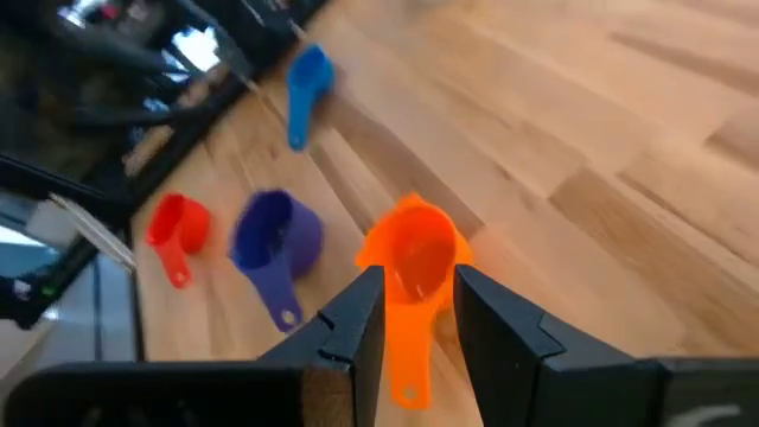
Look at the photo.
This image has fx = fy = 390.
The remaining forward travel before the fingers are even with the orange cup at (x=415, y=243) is 0.198 meters.
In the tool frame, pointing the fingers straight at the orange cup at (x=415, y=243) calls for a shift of 0.013 meters to the right and 0.081 meters down.
